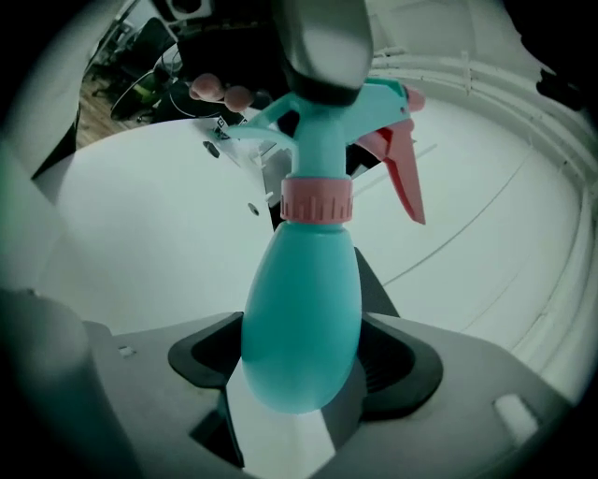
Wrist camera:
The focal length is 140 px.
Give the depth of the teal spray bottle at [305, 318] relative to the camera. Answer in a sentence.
The scene depth at the teal spray bottle at [305, 318] is 0.064 m.
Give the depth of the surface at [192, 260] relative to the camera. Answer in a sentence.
The scene depth at the surface at [192, 260] is 0.219 m.
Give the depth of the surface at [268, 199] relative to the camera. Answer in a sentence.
The scene depth at the surface at [268, 199] is 0.750 m.
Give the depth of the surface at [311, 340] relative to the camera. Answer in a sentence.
The scene depth at the surface at [311, 340] is 0.064 m.
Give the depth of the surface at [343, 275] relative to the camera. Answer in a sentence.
The scene depth at the surface at [343, 275] is 0.072 m.
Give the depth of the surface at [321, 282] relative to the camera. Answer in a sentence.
The scene depth at the surface at [321, 282] is 0.068 m.
